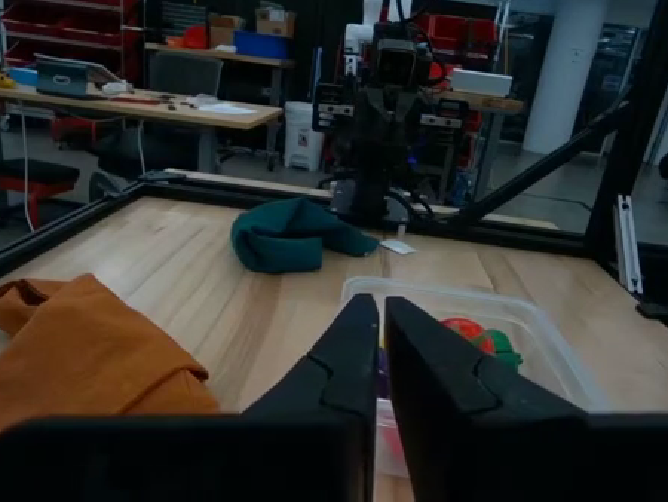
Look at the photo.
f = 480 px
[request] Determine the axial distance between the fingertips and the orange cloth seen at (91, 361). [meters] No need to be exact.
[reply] About 0.19m
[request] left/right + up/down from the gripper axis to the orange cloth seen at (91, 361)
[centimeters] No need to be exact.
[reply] Left by 18cm and down by 14cm
